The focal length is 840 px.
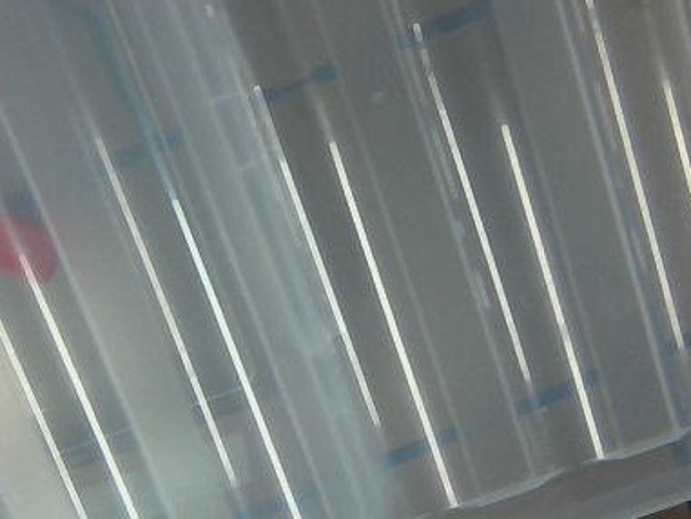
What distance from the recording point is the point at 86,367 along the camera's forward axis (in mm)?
341

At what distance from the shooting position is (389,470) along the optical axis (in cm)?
36.0

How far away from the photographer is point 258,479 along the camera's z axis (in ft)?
1.170

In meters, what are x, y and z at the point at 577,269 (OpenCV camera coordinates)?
(0.095, 0.004, 0.352)

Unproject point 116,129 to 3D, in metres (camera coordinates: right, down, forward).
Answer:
(-0.090, -0.051, 0.324)

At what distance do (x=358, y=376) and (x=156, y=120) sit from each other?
133 millimetres

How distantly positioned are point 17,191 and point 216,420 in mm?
124

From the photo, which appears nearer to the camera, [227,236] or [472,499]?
[227,236]

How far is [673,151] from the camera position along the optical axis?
348 millimetres

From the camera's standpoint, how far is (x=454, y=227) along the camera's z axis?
0.342 metres

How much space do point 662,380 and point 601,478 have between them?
0.161ft

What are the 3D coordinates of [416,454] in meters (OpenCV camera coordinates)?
(0.030, 0.083, 0.360)

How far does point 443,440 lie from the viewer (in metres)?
0.360

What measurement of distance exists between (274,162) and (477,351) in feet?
0.378

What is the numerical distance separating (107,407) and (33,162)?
10.5cm

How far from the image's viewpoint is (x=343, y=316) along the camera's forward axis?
34.5 centimetres

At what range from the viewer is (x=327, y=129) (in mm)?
329

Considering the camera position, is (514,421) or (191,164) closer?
(191,164)

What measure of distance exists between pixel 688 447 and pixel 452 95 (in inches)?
7.11

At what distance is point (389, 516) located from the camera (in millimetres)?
363
